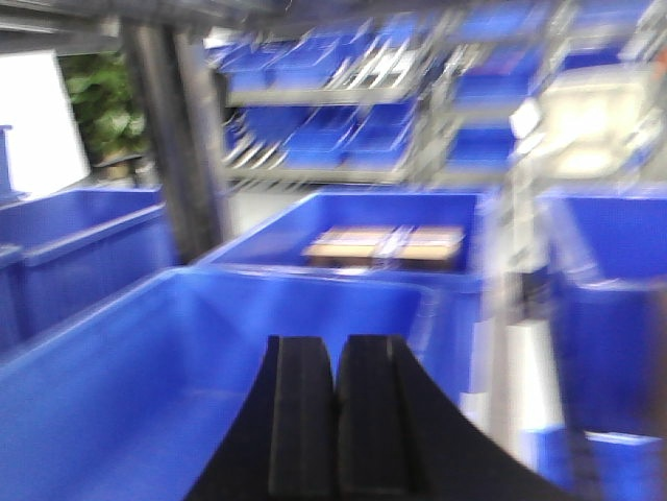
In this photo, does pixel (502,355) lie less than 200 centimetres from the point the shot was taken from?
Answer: yes
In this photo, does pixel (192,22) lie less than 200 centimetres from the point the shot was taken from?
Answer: yes
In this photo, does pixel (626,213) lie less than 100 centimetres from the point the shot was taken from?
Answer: yes
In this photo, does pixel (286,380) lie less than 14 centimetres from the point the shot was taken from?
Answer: yes
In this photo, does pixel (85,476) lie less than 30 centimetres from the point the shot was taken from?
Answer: no
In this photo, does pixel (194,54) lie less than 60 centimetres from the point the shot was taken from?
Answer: no
